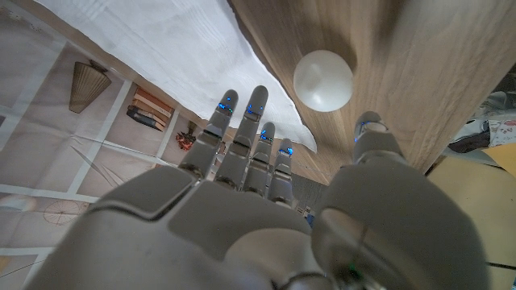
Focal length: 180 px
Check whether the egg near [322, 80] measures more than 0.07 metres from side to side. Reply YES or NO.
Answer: NO.
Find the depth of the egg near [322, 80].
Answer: 0.134 metres.
